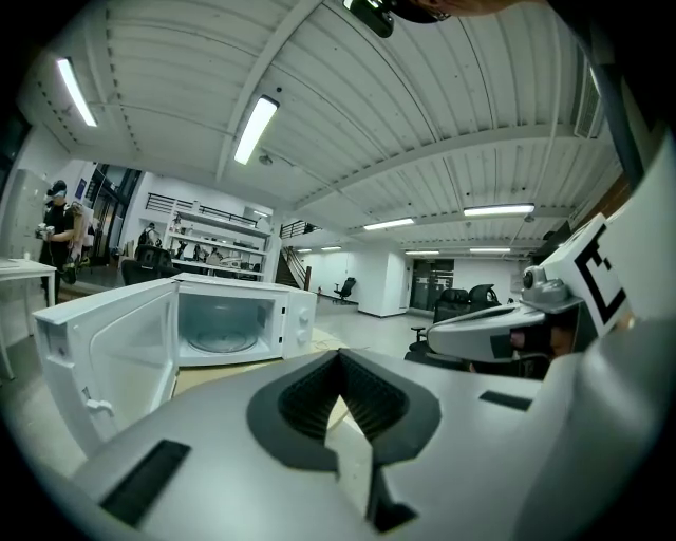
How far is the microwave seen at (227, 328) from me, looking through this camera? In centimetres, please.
56.9 cm
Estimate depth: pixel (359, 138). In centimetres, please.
174.4 cm
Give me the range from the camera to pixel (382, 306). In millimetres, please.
5279 mm
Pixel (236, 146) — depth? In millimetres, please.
1844 mm
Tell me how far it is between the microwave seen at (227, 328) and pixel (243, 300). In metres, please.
0.137 m
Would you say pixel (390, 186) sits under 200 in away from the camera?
yep
